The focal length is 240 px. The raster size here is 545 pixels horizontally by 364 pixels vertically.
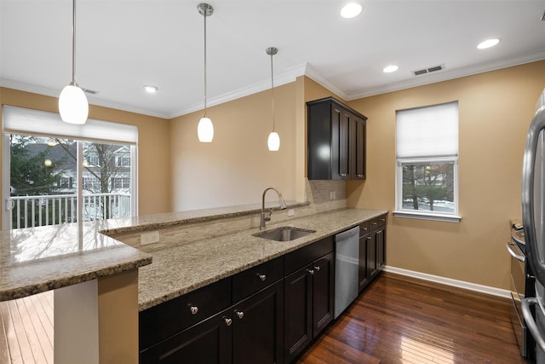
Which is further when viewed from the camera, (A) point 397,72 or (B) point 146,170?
(B) point 146,170

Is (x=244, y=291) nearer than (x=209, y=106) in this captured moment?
Yes

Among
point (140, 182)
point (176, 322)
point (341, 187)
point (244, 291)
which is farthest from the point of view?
point (140, 182)

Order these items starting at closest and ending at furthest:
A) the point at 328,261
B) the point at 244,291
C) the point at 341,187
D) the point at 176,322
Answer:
1. the point at 176,322
2. the point at 244,291
3. the point at 328,261
4. the point at 341,187

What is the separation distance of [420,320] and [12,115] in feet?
19.0

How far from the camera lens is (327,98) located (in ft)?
9.73

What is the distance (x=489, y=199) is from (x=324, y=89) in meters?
2.53

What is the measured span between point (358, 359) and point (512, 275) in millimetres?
1910

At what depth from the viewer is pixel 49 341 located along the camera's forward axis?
5.53 feet

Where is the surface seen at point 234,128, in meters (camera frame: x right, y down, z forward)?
(-0.63, -0.90, 4.03)

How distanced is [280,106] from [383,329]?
2.86 meters

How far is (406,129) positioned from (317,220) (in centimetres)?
204

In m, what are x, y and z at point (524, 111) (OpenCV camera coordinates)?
(2.89, -0.81, 2.77)

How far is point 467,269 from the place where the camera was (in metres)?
3.11

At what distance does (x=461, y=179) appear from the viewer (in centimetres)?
316

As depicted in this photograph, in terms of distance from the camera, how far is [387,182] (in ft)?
12.2

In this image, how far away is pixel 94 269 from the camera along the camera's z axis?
29.3 inches

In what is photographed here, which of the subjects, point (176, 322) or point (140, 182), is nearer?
point (176, 322)

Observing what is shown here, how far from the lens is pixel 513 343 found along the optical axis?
6.86 ft

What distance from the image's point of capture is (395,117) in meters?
3.65

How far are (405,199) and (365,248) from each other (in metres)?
1.21

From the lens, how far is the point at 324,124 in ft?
9.95

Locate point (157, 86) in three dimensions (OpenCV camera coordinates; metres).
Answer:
(-1.78, -1.49, 3.75)
